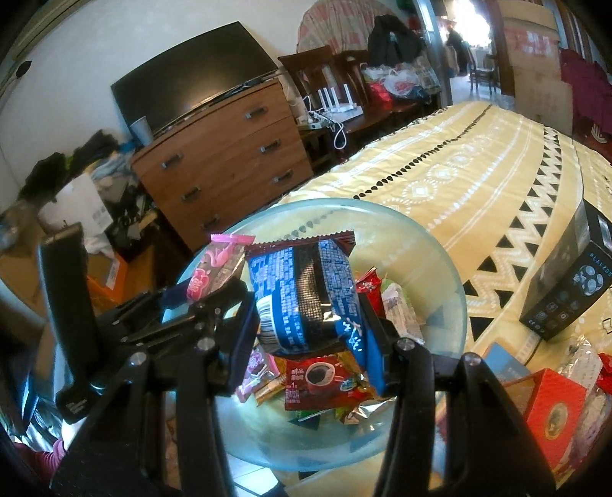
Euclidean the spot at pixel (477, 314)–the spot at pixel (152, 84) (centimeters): 149.2
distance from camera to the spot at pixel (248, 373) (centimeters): 25.3
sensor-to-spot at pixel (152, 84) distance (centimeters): 82.1
